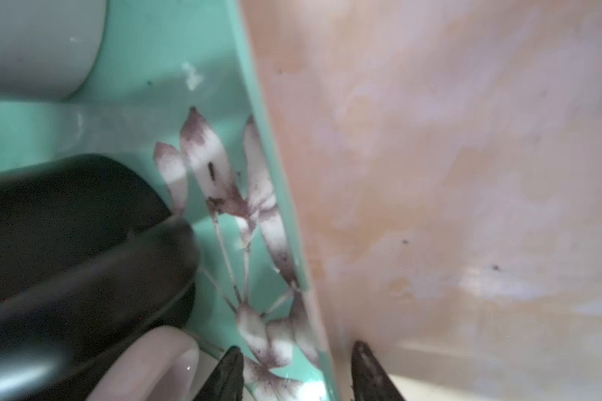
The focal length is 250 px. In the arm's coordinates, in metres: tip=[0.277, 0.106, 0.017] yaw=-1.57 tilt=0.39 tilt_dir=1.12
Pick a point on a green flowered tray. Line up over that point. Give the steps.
Green flowered tray: pixel (164, 108)
Spot straight below the gripper: (298, 345)
Error right in the picture ≈ -0.048 m
Error up in the picture ≈ 0.083 m
Picture right, in the arm's axes = (cos(yaw), sin(yaw)) = (cos(-1.57), sin(-1.57)) = (0.001, -1.000)
Picture up, in the arm's axes = (-sin(yaw), cos(yaw)) = (1.000, 0.001)
Move = error right * picture right + error up * picture up = -0.048 * (0.001, -1.000) + 0.083 * (1.000, 0.001) = (0.083, 0.048) m
Target = tip + move = (0.277, 0.106) + (0.083, 0.048) = (0.360, 0.154) m
Length of the move = sqrt(0.083^2 + 0.048^2) = 0.096 m
Lined up to begin with (within 0.02 m)? 0.096 >= 0.02, so no
